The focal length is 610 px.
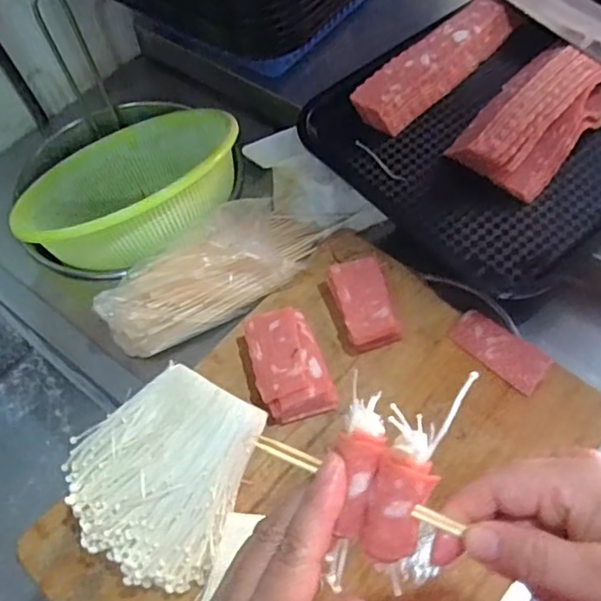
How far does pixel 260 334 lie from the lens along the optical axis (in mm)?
508

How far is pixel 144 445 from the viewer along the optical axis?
442 millimetres

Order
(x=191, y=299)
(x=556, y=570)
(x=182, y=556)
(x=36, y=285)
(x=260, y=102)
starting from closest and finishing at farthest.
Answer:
(x=556, y=570), (x=182, y=556), (x=191, y=299), (x=36, y=285), (x=260, y=102)

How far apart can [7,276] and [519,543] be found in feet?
1.838

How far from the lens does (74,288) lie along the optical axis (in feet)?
1.954

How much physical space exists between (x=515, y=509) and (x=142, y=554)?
0.276m

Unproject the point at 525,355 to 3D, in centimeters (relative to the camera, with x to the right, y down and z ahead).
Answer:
(19.1, 4.7, 51.9)

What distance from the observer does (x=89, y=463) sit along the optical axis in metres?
0.449

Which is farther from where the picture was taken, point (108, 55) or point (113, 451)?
point (108, 55)

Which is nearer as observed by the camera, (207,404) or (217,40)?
(207,404)

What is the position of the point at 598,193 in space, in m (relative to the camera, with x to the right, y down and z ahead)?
(0.270, -0.097, 0.553)

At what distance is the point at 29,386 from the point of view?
83.9 centimetres

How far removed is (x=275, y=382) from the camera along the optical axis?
484 millimetres

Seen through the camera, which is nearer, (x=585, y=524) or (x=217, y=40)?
(x=585, y=524)

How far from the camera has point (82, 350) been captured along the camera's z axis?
0.575 m

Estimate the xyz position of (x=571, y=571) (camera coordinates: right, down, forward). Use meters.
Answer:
(0.098, 0.098, 0.221)

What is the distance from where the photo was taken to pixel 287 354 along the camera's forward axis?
49.7 cm

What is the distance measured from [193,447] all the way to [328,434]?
0.106 meters

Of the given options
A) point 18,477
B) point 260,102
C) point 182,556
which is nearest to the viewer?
point 182,556

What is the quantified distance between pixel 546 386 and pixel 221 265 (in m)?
0.290

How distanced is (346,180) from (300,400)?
240mm

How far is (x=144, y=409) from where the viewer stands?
1.486ft

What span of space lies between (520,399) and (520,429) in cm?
2.6
